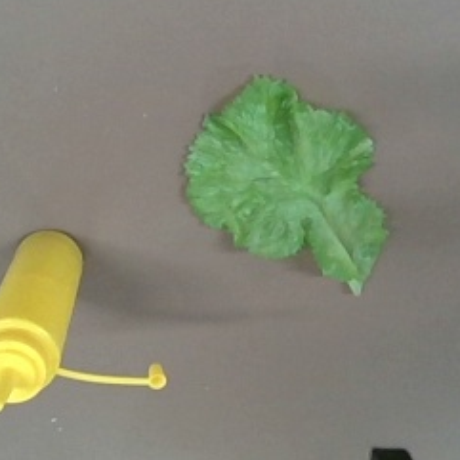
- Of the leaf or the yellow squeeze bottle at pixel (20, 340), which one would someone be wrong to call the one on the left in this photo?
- the leaf
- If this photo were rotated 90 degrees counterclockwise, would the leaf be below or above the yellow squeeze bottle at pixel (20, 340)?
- above
